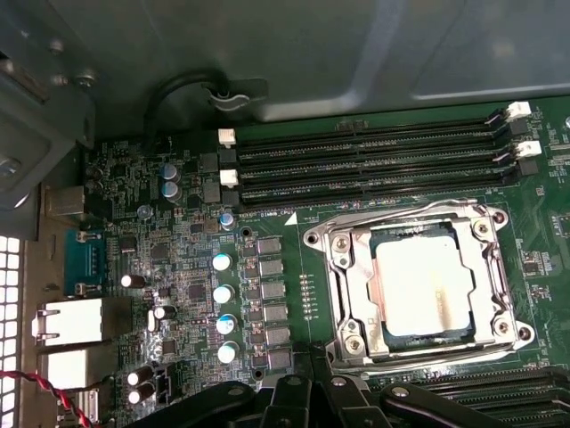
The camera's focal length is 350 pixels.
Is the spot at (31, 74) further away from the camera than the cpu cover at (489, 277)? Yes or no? No.
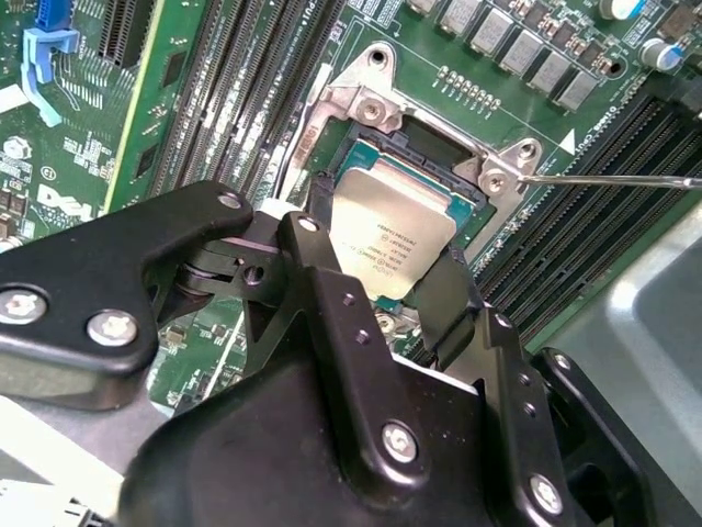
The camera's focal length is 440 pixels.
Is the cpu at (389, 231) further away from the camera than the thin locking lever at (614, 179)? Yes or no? Yes.
